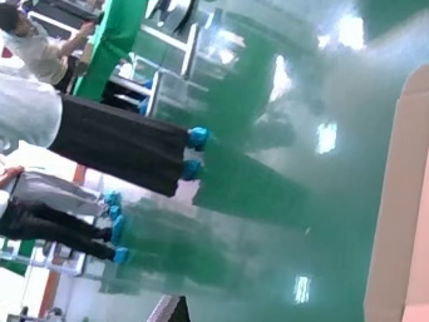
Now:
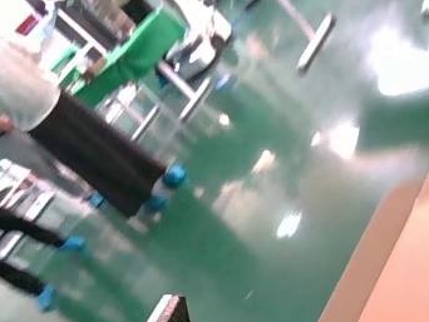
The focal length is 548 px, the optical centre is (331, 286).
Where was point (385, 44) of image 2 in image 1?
out of view
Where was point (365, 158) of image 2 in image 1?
[378, 42]
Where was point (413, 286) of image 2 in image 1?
out of view
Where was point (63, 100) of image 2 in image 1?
[67, 105]
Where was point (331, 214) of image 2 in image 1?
[365, 113]
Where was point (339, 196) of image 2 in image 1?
[362, 96]
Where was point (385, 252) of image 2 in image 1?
[419, 160]
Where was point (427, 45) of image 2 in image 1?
out of view
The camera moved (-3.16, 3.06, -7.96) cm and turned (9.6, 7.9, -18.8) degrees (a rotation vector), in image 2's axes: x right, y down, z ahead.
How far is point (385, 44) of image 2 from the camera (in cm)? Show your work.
Match in image 1: out of view, so can't triangulate
Depth by eye ≈ 283.7 cm
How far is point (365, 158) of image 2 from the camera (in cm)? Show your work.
Match in image 1: (378, 42)
Lens distortion: small
Without the rotation = (378, 42) rotated by (-9.6, -7.9, 18.8) degrees = (360, 160)
Shift in x = 360 - 365 = -5 px, too small to triangulate
Depth by eye ≈ 231.6 cm
